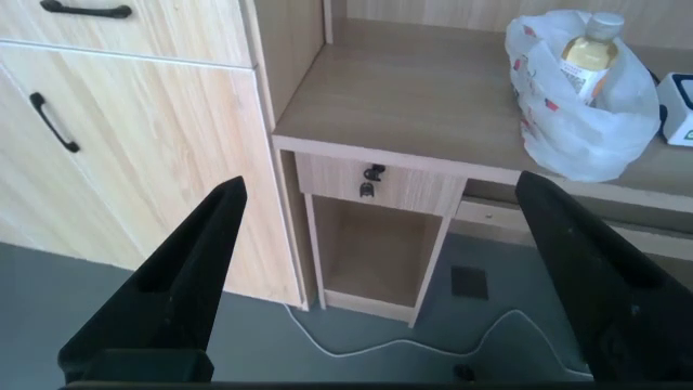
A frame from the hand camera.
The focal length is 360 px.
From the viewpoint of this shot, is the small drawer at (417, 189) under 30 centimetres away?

No

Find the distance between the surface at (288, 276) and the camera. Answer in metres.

0.893 metres.

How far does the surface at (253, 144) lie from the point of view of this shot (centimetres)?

The depth is 58.4 centimetres.

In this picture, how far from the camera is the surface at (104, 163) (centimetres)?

Close to 69.7 centimetres.

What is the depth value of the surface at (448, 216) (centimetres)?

The surface at (448, 216) sits about 63.9 centimetres away.

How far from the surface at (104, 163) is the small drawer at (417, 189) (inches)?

That's roughly 24.0 inches.

